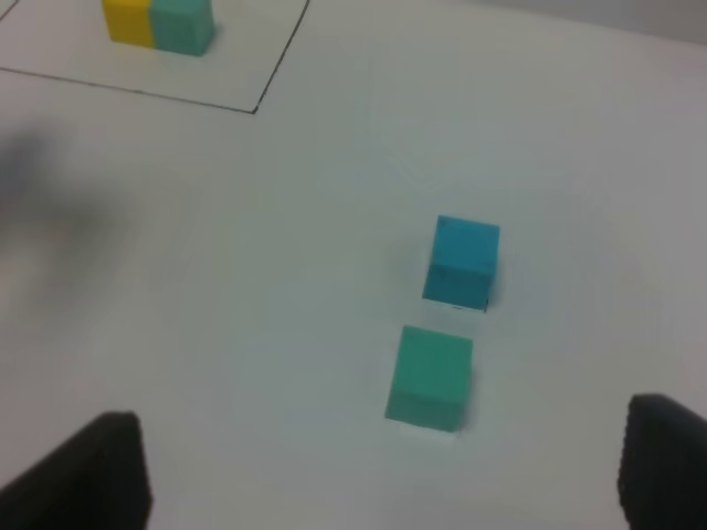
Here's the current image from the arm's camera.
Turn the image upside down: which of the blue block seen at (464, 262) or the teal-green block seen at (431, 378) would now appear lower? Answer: the blue block
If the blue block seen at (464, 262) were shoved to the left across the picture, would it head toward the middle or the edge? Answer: the middle
